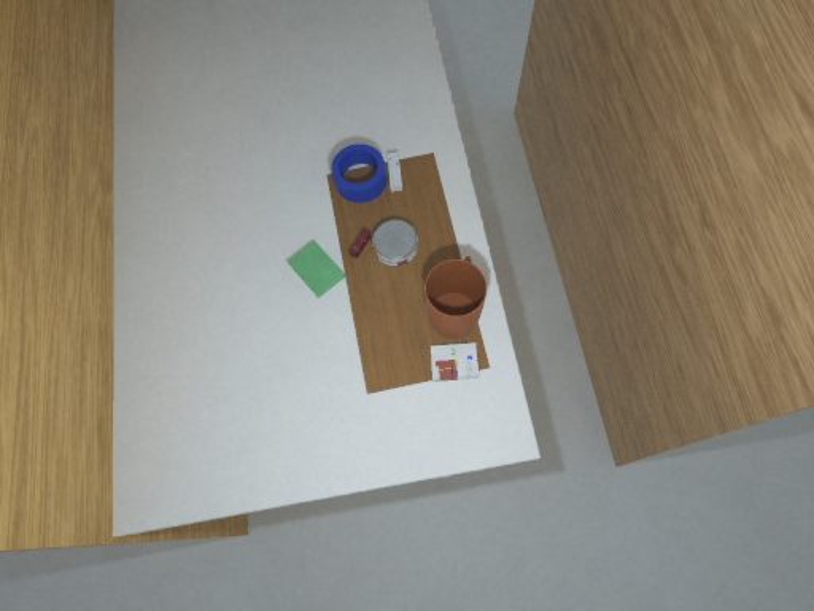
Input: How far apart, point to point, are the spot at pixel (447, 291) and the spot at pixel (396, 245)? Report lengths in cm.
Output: ~12.7 centimetres
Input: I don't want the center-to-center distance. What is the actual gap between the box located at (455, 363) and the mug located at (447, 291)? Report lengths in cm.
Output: ~1.4 centimetres
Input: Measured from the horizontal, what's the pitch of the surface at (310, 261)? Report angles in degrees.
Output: ~0 degrees
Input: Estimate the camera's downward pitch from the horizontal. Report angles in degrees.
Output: ~70 degrees
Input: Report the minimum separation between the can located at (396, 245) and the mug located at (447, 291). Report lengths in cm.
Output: ~8.6 centimetres
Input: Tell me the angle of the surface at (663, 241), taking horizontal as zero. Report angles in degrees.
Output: ~90 degrees
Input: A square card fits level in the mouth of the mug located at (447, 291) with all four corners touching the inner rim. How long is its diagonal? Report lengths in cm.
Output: ~9.6 centimetres
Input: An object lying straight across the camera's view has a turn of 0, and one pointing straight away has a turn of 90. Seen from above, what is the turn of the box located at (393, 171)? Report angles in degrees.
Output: ~84 degrees
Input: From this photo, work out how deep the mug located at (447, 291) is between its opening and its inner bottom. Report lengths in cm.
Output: ~13.3 centimetres
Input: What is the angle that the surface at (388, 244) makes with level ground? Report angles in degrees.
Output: ~0 degrees
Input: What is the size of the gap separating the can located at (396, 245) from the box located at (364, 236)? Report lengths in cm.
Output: ~1.0 centimetres
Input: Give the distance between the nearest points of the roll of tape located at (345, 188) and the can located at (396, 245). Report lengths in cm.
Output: ~7.0 centimetres
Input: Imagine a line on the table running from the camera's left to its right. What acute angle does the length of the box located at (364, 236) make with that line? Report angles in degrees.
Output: ~61 degrees
